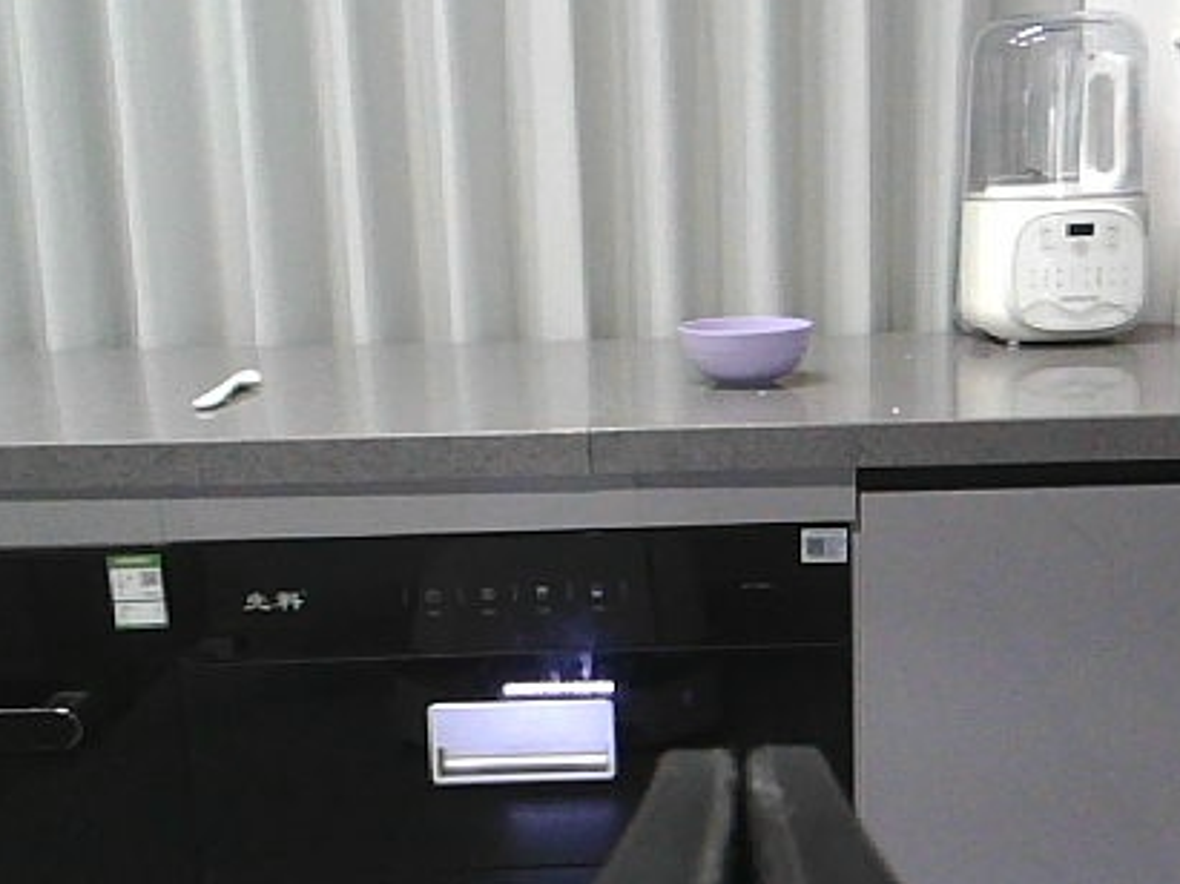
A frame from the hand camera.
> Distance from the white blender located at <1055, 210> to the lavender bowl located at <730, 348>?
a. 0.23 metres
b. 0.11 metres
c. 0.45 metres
c.
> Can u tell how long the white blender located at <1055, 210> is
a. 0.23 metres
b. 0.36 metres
b.
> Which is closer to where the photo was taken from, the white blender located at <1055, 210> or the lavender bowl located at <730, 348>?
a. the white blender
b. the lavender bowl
b.
